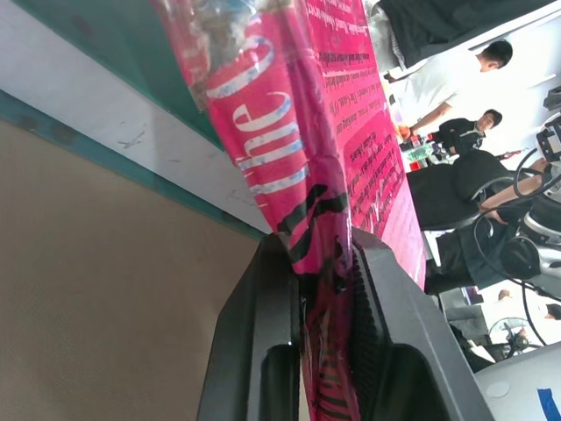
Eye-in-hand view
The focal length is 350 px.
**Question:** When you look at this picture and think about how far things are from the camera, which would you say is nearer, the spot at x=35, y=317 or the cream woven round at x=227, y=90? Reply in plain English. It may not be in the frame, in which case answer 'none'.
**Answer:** none

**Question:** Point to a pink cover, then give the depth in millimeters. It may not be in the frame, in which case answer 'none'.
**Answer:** x=351, y=105, 121 millimetres

